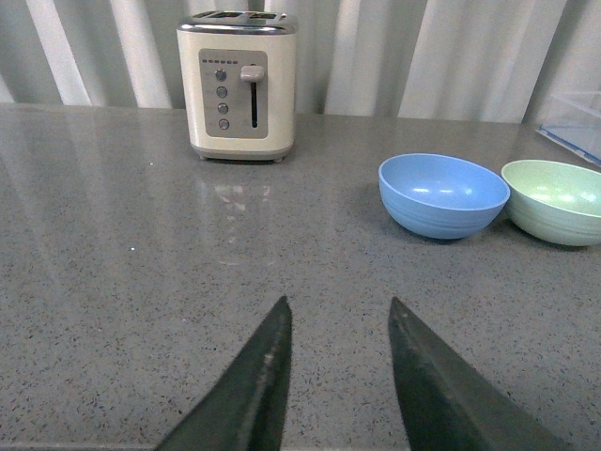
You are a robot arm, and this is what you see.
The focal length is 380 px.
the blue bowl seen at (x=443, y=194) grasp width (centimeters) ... 12
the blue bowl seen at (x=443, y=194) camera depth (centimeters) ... 45
